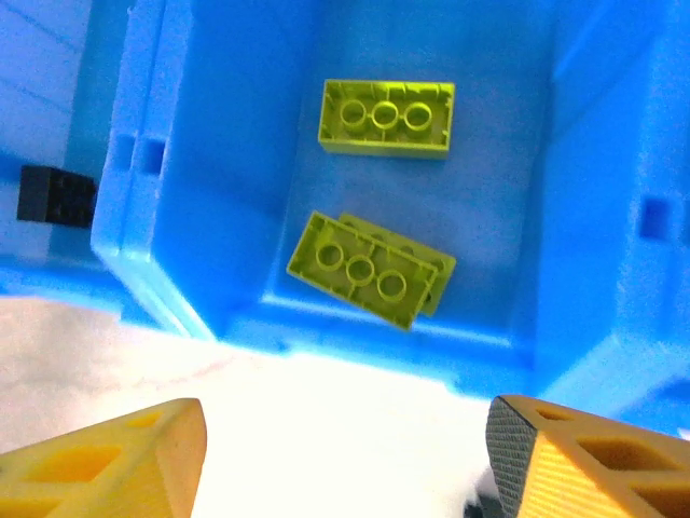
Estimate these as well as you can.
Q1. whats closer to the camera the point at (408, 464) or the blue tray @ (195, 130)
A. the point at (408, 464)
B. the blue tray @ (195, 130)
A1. B

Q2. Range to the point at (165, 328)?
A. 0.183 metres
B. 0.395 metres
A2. A

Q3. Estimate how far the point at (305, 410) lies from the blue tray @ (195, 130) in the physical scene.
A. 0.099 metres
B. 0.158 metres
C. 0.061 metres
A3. B

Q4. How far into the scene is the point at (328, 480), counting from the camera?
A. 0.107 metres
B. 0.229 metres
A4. B

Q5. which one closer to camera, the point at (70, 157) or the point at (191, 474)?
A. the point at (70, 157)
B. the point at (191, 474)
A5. B

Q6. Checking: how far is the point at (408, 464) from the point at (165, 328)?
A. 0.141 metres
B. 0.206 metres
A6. A

